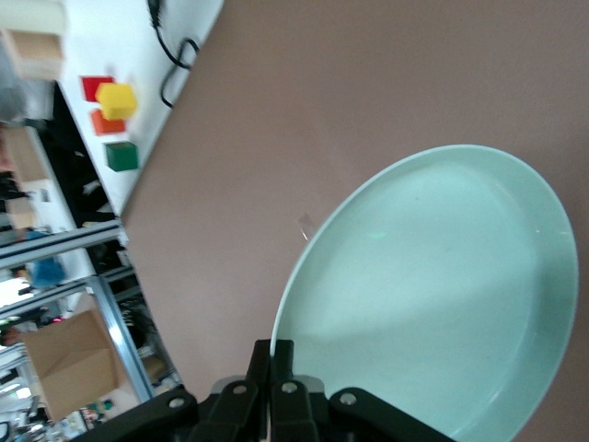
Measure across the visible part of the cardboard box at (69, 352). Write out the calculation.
True span: about 37.2 cm
Edge pixels: (58, 323), (89, 403)
Apparent span = sqrt((89 - 58)^2 + (403 - 323)^2) = 86 px
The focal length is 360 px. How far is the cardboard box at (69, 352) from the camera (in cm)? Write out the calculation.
Distance from the camera = focal length * true span / apparent span = 360 * 37.2 / 86 = 155.7 cm
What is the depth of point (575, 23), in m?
0.207
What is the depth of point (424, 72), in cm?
27.5
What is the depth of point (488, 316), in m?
0.188
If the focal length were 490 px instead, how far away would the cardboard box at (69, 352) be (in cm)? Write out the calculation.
Distance from the camera = focal length * true span / apparent span = 490 * 37.2 / 86 = 212.0 cm
